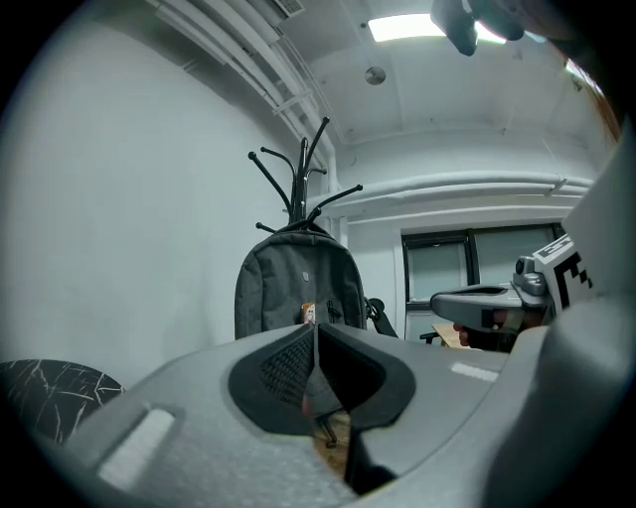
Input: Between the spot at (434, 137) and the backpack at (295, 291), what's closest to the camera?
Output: The backpack at (295, 291)
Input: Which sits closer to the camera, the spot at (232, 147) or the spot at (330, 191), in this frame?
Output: The spot at (232, 147)
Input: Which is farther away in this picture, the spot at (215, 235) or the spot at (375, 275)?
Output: The spot at (375, 275)
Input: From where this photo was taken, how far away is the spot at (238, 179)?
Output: 102.7 centimeters
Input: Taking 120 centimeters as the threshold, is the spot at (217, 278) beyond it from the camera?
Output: No
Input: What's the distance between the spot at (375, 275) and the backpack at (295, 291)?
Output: 146.3 centimeters
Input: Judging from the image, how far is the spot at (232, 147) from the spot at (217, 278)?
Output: 100.3 centimeters
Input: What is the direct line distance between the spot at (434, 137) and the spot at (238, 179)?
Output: 240.5 centimeters
